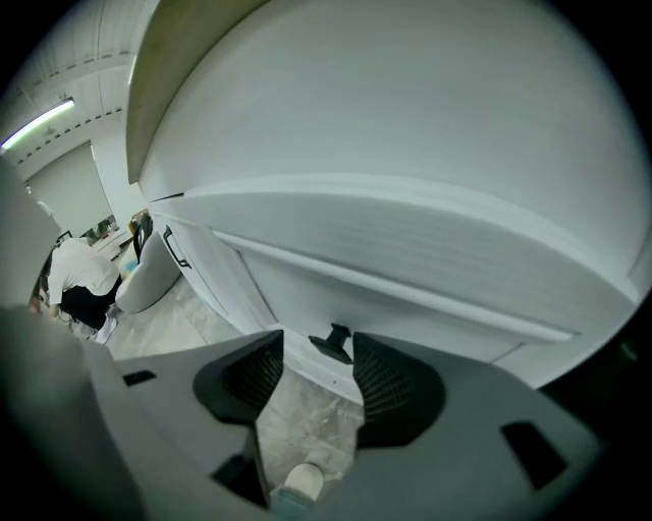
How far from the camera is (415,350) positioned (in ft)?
0.18

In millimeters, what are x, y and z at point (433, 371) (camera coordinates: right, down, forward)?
(40, 40, 41)

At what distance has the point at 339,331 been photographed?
112mm

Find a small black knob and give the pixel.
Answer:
(333, 342)

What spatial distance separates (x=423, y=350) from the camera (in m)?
0.05

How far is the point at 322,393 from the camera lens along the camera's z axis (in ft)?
1.39

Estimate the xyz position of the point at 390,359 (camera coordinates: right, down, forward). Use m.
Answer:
(0.027, 0.040, 0.053)

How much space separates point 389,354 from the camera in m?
0.06

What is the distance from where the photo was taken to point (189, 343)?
578 millimetres

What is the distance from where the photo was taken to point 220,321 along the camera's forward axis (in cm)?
67.4

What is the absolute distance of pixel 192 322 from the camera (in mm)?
682
